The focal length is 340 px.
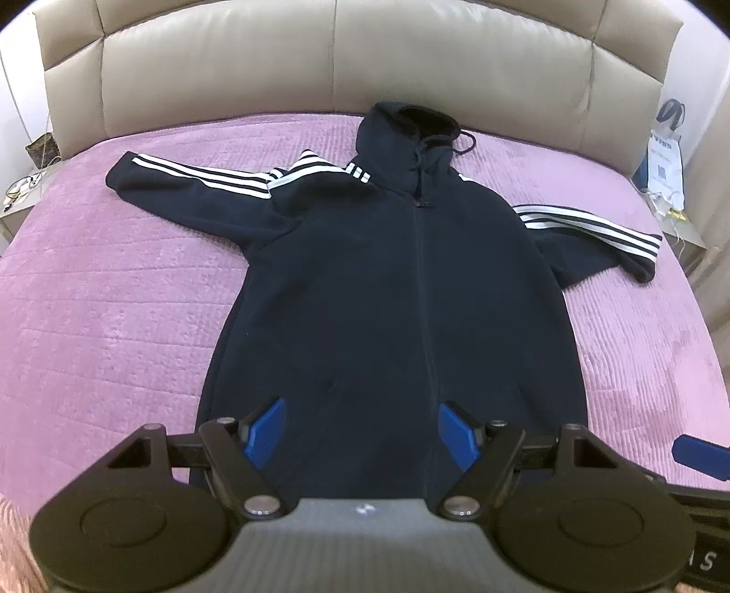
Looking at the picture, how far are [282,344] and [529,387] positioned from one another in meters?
0.32

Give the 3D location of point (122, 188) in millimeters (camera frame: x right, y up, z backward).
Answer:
(-550, 310, -586)

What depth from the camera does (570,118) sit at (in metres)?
0.73

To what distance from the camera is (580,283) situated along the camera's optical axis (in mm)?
515

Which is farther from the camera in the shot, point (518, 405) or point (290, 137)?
point (290, 137)

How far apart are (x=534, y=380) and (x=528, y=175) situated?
545 millimetres

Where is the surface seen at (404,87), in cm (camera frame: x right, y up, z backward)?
(10.4, 61.3, -72.1)

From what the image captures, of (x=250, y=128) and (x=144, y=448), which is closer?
(x=144, y=448)

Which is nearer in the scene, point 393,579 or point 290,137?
point 393,579

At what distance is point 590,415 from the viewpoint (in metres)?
0.39

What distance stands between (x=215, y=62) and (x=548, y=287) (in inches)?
37.19

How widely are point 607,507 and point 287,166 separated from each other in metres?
0.74

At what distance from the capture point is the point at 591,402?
0.40m

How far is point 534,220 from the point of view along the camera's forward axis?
575 mm

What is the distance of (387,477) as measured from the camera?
13.61 inches

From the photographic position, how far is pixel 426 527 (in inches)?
2.12

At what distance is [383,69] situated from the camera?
0.68 meters
